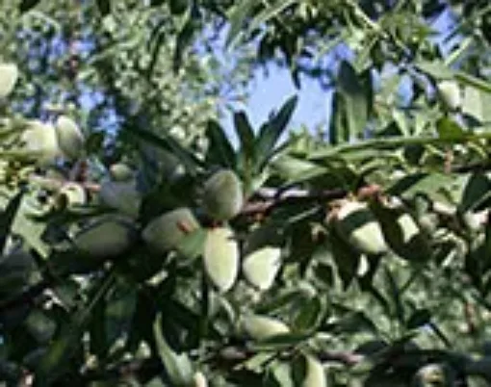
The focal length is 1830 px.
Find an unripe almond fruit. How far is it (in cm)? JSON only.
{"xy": [221, 258], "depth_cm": 105.6}
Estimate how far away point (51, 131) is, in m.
1.201
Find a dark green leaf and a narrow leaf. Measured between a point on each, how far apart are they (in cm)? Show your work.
Dark green leaf: pixel (352, 100), depth ≈ 116.3 cm
Narrow leaf: pixel (273, 130), depth ≈ 111.6 cm
Difference across the image ≈ 5.5 cm
Depth difference = 116.3 - 111.6 = 4.7 cm
Distance = √(difference across the image² + depth difference²) = √(5.5² + 4.7²) = 7.2 cm
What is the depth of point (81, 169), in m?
1.223
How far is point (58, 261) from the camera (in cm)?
110.6
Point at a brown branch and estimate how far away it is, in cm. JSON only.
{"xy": [287, 199], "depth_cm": 108.0}
